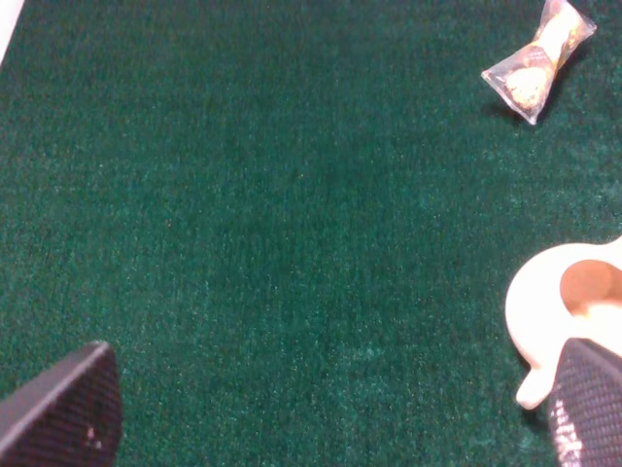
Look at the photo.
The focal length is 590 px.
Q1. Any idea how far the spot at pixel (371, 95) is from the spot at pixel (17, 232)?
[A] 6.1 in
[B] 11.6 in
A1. [B] 11.6 in

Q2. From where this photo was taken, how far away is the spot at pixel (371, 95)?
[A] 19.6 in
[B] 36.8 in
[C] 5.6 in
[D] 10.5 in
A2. [A] 19.6 in

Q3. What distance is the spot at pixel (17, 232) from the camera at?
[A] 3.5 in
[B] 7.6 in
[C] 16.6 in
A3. [C] 16.6 in

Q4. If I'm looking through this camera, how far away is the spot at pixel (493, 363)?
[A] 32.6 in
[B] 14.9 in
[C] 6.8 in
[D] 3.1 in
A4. [B] 14.9 in

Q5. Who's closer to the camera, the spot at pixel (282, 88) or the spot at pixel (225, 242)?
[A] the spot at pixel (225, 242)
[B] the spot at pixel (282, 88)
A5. [A] the spot at pixel (225, 242)

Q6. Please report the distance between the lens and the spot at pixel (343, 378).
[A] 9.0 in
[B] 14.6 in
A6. [B] 14.6 in

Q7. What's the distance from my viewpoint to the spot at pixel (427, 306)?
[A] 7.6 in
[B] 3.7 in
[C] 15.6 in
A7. [C] 15.6 in

